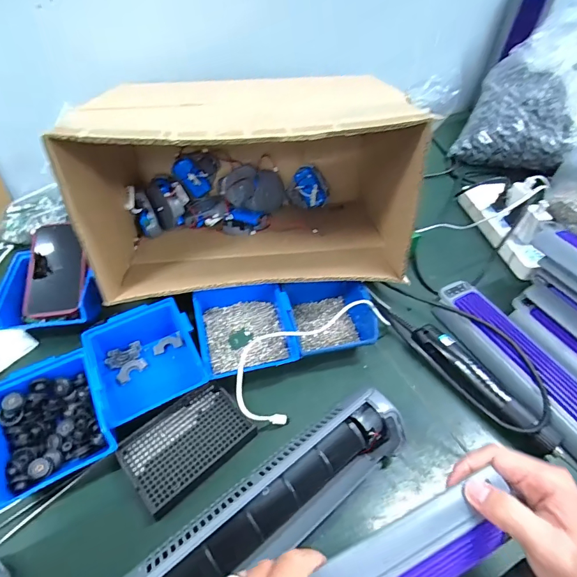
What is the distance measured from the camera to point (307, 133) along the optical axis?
41.2 centimetres

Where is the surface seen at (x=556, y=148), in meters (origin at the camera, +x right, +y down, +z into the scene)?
(0.528, -0.275, 0.762)

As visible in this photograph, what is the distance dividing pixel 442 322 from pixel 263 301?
10.48 inches

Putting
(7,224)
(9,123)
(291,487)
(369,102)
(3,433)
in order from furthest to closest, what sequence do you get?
(9,123) → (7,224) → (369,102) → (3,433) → (291,487)

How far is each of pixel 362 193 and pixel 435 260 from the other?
18.7 cm

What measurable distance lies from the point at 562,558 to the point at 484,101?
2.882 ft

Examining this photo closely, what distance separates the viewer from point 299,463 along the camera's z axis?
381 millimetres

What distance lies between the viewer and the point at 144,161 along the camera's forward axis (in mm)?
684

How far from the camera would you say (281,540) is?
37.1 centimetres

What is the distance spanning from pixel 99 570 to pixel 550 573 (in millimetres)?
393

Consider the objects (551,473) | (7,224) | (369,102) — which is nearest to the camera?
(551,473)

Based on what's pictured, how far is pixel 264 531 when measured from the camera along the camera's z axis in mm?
354

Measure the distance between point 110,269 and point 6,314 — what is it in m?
0.150

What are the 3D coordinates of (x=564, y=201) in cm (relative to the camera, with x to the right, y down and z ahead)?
(50.1, -15.8, 70.4)

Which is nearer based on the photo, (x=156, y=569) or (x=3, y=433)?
(x=156, y=569)

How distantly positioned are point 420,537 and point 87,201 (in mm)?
488

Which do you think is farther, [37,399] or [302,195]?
[302,195]

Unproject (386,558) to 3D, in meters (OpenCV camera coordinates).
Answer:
(0.073, 0.200, 0.287)

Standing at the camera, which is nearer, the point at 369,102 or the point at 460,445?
the point at 460,445

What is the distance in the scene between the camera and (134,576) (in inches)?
12.48

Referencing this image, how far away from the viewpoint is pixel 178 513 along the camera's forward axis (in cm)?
40.7

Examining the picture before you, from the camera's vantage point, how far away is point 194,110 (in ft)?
1.767

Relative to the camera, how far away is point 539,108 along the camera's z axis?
778 mm
